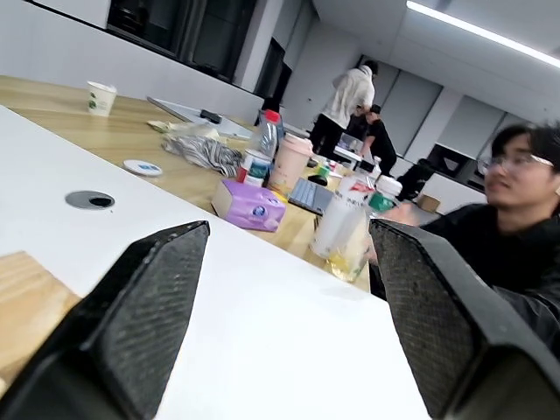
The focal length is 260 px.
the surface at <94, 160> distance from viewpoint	0.532 meters
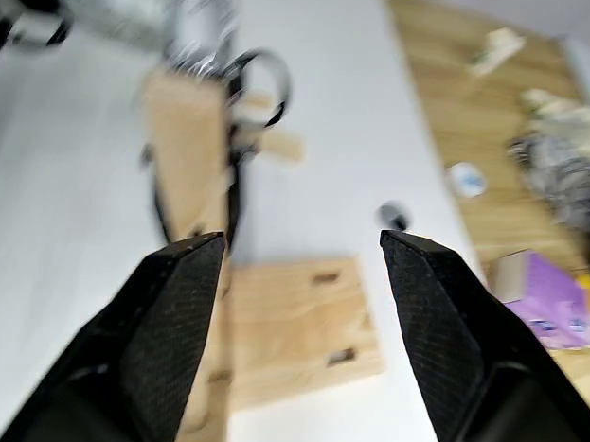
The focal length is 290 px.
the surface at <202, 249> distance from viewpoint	0.086 meters
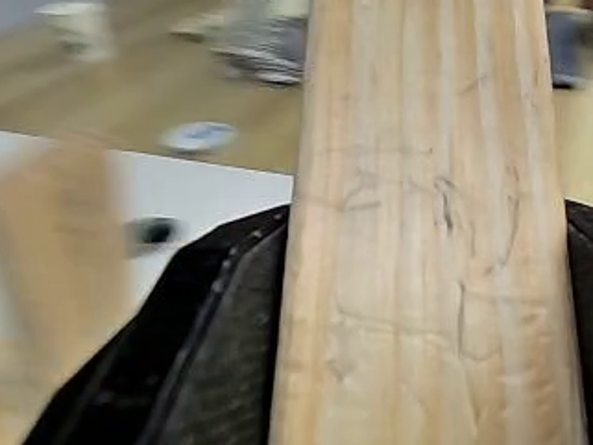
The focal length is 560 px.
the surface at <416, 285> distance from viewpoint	0.080 meters
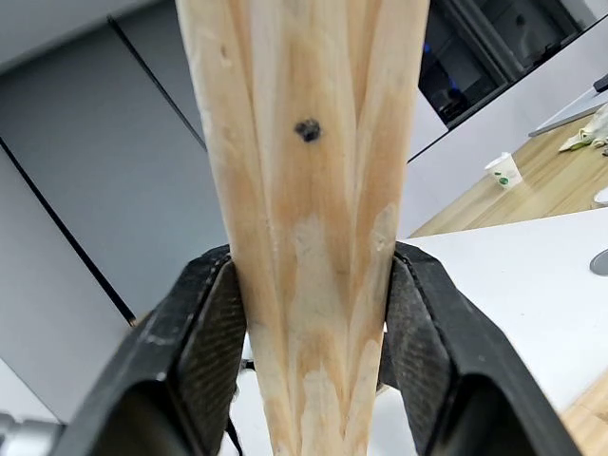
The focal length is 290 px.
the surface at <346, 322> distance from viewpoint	0.082 meters
